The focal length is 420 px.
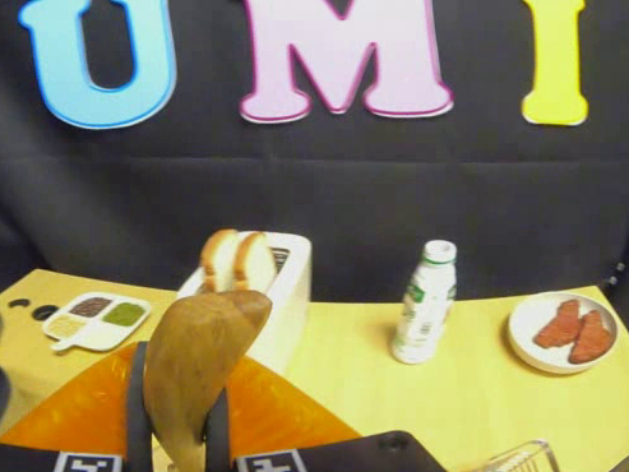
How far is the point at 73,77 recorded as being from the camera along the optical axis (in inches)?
22.86

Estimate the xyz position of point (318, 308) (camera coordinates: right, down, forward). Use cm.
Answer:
(1.2, 13.8, 69.8)

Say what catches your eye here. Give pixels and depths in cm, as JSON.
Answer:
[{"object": "brown wooden spoon", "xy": [197, 359], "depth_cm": 9.8}]

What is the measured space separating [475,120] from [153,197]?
601 mm

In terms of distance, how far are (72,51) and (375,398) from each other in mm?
789

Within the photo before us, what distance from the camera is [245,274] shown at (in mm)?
450

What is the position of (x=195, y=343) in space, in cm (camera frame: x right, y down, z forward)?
(-2.7, 3.1, 9.8)

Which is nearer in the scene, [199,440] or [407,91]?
[199,440]

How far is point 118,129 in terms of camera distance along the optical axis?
0.637 metres

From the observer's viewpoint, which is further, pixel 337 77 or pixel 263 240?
pixel 337 77

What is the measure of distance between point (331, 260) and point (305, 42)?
1.423 feet

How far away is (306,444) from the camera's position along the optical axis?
0.090 metres

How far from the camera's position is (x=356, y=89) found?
2.089 ft

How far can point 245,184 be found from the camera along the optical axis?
2.291 ft

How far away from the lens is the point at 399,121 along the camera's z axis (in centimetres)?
66.4

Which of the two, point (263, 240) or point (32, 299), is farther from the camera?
point (32, 299)

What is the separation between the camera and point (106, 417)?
88 millimetres

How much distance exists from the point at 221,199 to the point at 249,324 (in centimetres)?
63.1
